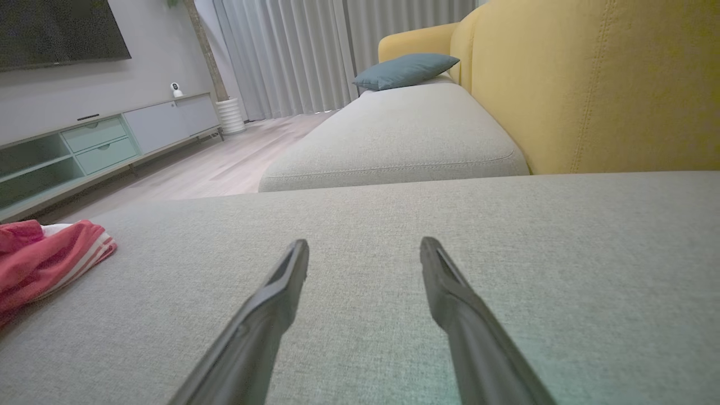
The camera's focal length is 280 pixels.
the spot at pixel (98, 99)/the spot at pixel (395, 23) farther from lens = spot at pixel (395, 23)
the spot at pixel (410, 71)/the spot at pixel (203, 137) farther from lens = spot at pixel (203, 137)
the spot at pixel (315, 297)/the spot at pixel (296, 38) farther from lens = spot at pixel (296, 38)
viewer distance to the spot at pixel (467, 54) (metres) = 1.36
